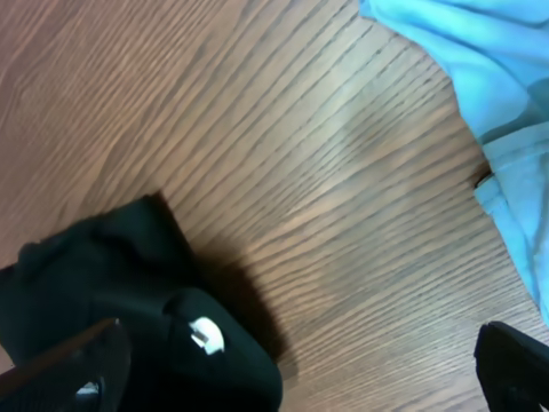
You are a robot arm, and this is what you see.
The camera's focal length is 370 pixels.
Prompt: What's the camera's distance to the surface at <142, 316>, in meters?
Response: Looks like 0.290 meters.

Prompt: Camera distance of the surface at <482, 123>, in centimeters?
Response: Roughly 18.8 centimeters from the viewpoint.

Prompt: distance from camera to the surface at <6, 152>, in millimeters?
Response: 339 millimeters, roughly.

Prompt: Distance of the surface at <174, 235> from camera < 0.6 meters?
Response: Yes

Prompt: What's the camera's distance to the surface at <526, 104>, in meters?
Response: Estimated at 0.176 meters.

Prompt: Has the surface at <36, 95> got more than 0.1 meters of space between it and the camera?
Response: Yes

